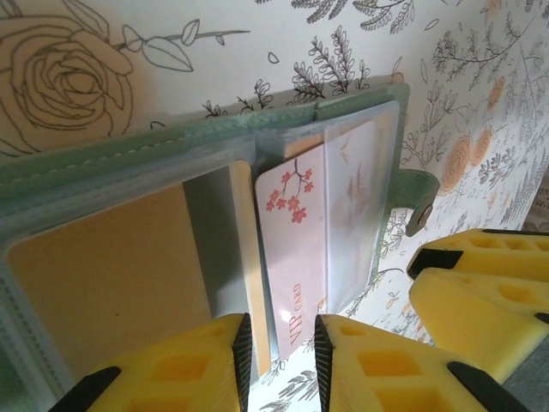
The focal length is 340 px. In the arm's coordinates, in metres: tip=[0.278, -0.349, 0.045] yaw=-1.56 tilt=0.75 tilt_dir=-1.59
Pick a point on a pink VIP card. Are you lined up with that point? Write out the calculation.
Pink VIP card: at (292, 249)
Going straight down, the gripper lands at: (247, 299)
Offset right in the picture ≈ 0.018 m
Offset up in the picture ≈ 0.012 m
Picture right, in the arm's axes = (cos(yaw), sin(yaw)) = (cos(-1.56), sin(-1.56)) = (0.011, -1.000)
Picture up, in the arm's axes = (-sin(yaw), cos(yaw)) = (1.000, 0.011)
Move = offset right · picture right + offset up · picture up = 0.018 · (0.011, -1.000) + 0.012 · (1.000, 0.011) = (0.012, -0.018) m
New position = tip + move = (0.278, -0.349) + (0.012, -0.018) = (0.290, -0.367) m
Length of the move = √(0.012² + (-0.018)²) = 0.022 m
Lined up (within 0.02 m)? 0.022 ≥ 0.02, so no
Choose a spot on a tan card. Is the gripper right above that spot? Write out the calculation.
Tan card: at (104, 275)
Going straight down, the gripper lands at: (247, 299)
Offset right in the picture ≈ -0.035 m
Offset up in the picture ≈ 0.027 m
Picture right, in the arm's axes = (cos(yaw), sin(yaw)) = (cos(-1.56), sin(-1.56)) = (0.011, -1.000)
Picture up, in the arm's axes = (-sin(yaw), cos(yaw)) = (1.000, 0.011)
Move = offset right · picture right + offset up · picture up = -0.035 · (0.011, -1.000) + 0.027 · (1.000, 0.011) = (0.027, 0.035) m
New position = tip + move = (0.278, -0.349) + (0.027, 0.035) = (0.305, -0.314) m
Length of the move = √(0.027² + 0.035²) = 0.044 m
Lined up (within 0.02 m)? 0.044 ≥ 0.02, so no
